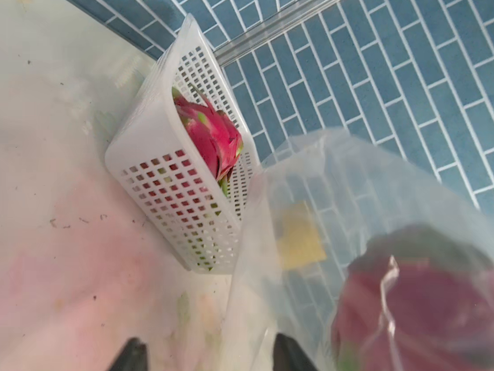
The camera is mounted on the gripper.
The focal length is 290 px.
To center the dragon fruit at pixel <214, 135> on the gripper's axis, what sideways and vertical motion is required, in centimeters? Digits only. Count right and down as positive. [0.7, 4.5]
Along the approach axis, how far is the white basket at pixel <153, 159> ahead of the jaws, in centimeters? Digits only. 18.0
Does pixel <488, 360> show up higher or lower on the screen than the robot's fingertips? Lower
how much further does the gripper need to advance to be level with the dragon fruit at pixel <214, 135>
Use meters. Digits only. 0.302
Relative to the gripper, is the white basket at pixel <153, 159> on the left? Yes
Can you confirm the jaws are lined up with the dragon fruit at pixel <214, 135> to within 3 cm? No
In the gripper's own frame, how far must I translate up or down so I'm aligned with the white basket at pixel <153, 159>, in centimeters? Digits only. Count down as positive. 2.1
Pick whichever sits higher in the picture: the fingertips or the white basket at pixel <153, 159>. The white basket at pixel <153, 159>
